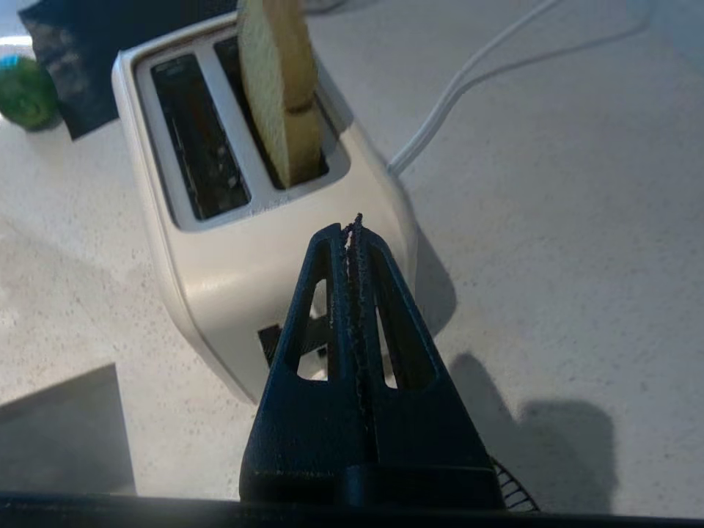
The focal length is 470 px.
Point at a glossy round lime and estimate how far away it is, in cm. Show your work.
Pixel: (22, 90)
Opposite edges: (1, 113), (45, 70)
Apparent size = √((45 - 1)² + (113 - 70)²) = 62 px
Real size ≈ 6.5 cm
Distance = focal length · real size / apparent size = 470 · 6.5 / 62 = 49.3 cm
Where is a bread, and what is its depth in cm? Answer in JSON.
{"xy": [276, 56], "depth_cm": 20.4}
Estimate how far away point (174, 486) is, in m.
0.336
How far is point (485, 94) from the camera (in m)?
0.470
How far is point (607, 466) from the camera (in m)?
0.307
